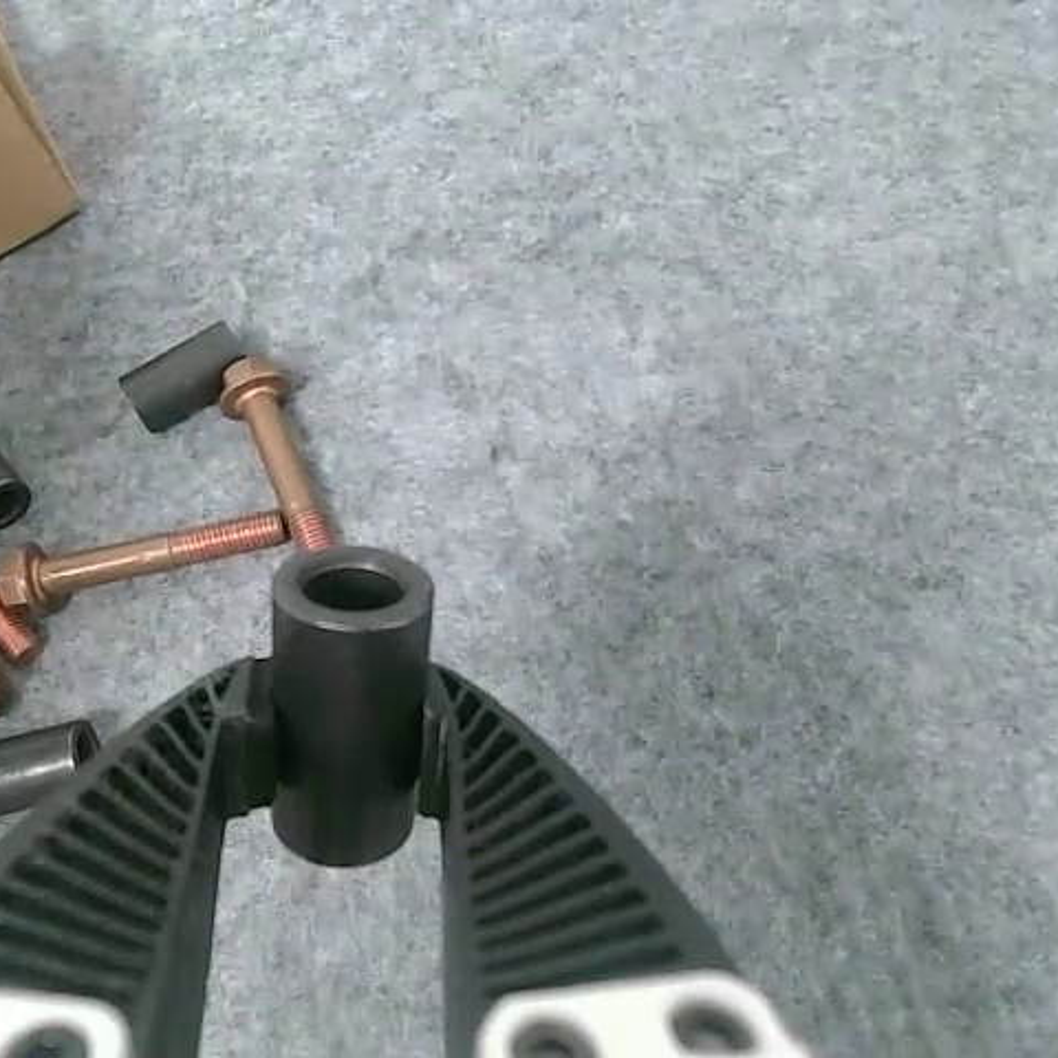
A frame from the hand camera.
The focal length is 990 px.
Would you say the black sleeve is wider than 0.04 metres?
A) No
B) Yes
A)
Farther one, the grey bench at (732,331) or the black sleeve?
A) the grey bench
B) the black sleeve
A)
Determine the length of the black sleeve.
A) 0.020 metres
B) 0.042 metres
B)
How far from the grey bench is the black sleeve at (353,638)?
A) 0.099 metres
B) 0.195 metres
B)
